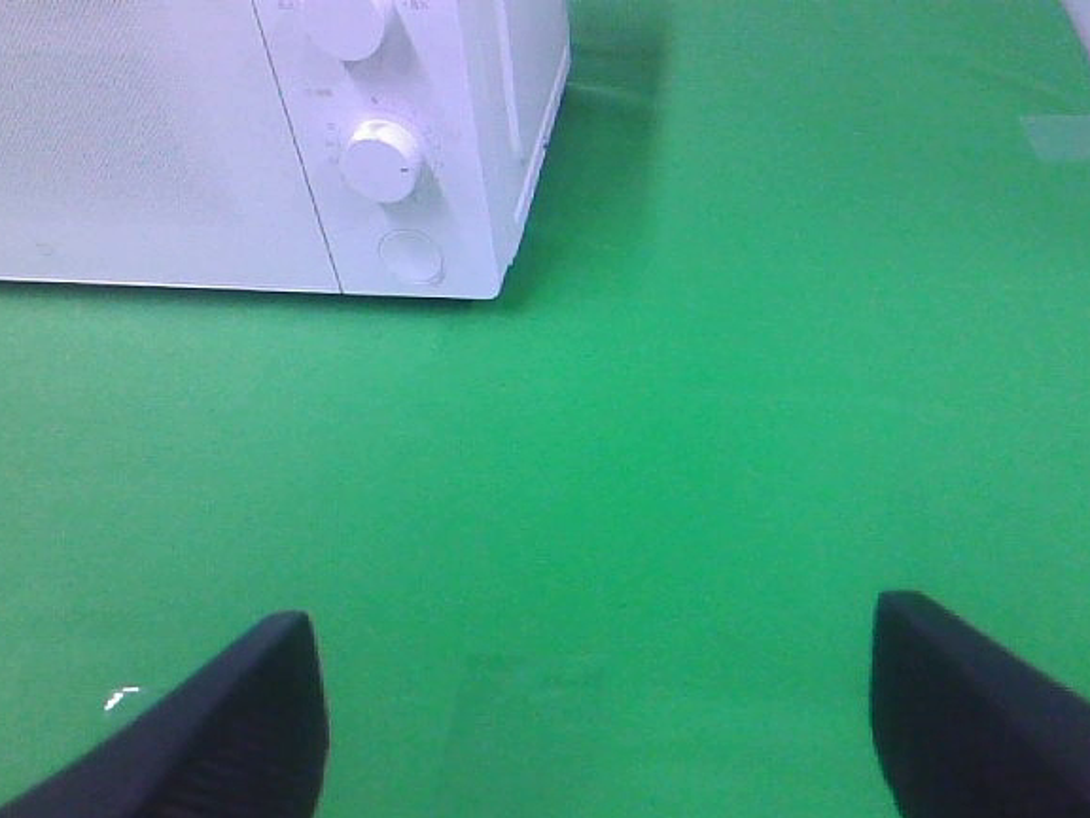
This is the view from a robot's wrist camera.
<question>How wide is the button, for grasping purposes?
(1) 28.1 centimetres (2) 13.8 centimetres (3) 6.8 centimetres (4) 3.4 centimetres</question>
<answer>4</answer>
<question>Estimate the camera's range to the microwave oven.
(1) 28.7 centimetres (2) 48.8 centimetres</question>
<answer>2</answer>
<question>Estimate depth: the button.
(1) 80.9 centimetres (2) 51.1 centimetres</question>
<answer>2</answer>
